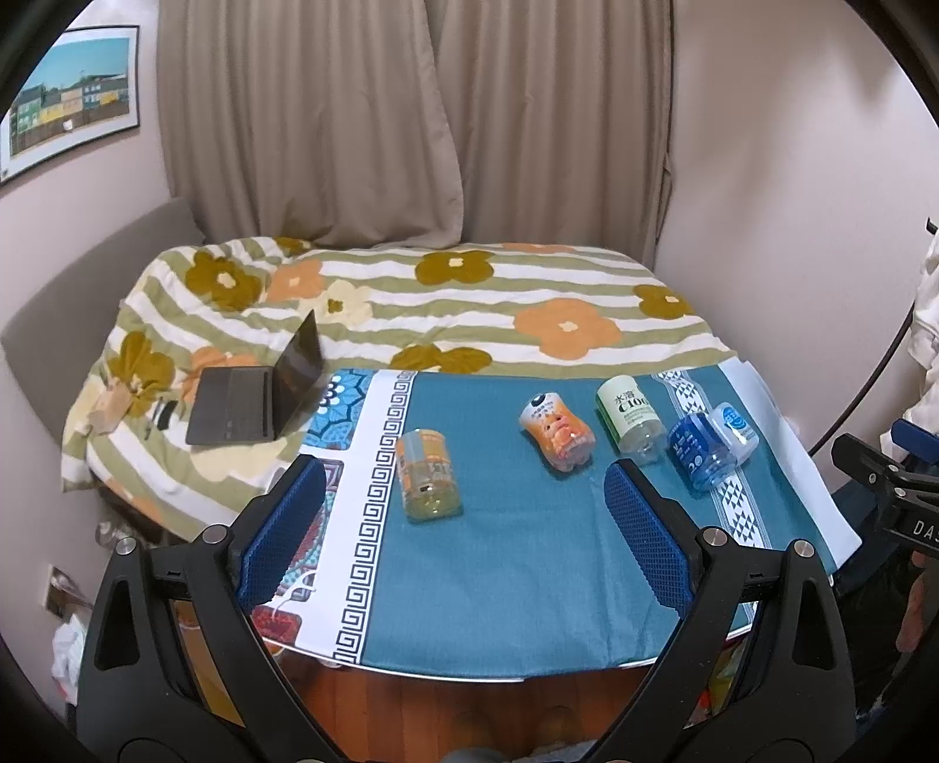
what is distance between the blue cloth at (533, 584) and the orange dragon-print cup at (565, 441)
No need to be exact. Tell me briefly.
~6 in
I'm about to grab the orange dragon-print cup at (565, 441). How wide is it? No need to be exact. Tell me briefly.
2 in or so.
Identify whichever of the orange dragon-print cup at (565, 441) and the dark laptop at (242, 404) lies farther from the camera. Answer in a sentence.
The dark laptop is further away.
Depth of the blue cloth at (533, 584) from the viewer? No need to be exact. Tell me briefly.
Approximately 12 in.
